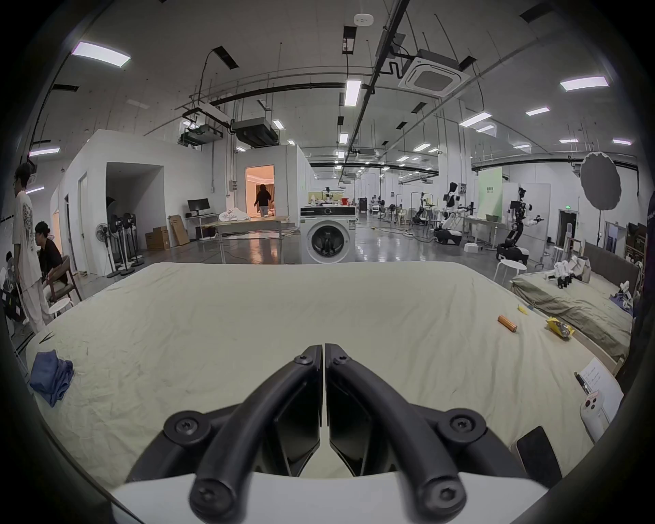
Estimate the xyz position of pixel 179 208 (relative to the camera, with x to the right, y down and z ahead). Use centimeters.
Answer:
(-443.9, -161.0, 458.2)

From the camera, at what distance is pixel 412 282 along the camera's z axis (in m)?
0.74

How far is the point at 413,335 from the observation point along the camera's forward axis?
1.402 ft

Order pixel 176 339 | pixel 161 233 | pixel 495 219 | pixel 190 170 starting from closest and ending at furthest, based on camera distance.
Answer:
1. pixel 176 339
2. pixel 495 219
3. pixel 161 233
4. pixel 190 170

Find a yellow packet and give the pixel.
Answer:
(559, 327)

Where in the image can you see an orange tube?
[507, 323]

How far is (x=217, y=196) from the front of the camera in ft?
19.08

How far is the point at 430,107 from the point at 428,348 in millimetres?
9068

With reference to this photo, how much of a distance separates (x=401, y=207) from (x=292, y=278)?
7451 mm

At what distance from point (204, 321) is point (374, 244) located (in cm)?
408.5

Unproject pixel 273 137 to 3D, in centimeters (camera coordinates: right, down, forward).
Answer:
(-188.1, -428.7, 562.3)

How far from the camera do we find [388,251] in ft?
11.89

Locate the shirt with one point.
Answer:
(51, 376)

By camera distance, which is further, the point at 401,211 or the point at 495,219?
the point at 401,211

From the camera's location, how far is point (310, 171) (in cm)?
749.9

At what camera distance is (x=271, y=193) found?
6.83 m

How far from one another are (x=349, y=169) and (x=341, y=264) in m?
7.39

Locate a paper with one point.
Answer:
(599, 387)

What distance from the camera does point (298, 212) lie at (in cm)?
661.4

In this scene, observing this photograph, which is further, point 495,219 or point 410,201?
point 410,201

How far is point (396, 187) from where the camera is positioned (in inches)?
284.69
